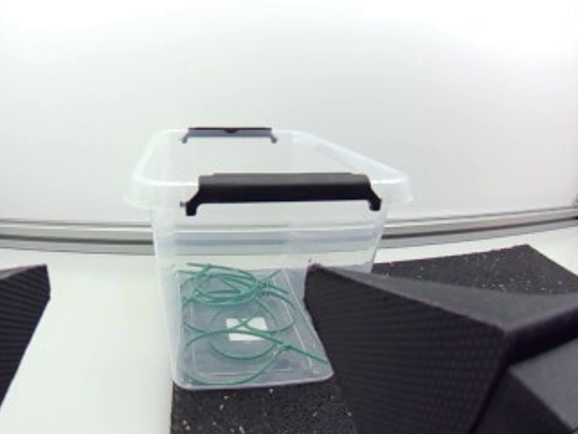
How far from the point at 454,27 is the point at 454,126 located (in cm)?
17.7

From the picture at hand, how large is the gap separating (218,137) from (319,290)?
42.5 centimetres

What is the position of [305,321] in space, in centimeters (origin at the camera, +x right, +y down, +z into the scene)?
(1.5, 7.8, 30.0)

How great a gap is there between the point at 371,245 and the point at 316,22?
0.436 meters

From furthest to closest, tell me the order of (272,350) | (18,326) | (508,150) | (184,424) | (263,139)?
(508,150)
(263,139)
(272,350)
(184,424)
(18,326)

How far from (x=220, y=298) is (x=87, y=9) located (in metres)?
0.485

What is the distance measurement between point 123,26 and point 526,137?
0.800 m

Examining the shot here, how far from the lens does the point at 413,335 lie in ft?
0.189

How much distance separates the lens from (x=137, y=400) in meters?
0.293

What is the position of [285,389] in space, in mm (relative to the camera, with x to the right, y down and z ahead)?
(4, 143, 319)

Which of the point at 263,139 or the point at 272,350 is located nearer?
the point at 272,350

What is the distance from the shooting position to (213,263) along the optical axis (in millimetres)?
257

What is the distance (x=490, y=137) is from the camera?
28.62 inches

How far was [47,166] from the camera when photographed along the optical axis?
546 mm

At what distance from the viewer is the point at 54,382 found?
28.7 cm

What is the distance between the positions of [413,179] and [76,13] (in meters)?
0.618

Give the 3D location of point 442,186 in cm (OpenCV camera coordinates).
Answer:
(28.9, -4.8, 72.6)

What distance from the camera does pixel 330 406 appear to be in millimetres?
304

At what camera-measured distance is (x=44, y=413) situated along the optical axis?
250mm

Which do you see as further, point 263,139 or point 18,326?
point 263,139

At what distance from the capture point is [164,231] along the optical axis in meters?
0.240

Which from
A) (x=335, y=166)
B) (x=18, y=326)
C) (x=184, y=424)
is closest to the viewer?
(x=18, y=326)

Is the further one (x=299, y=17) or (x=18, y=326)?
(x=299, y=17)
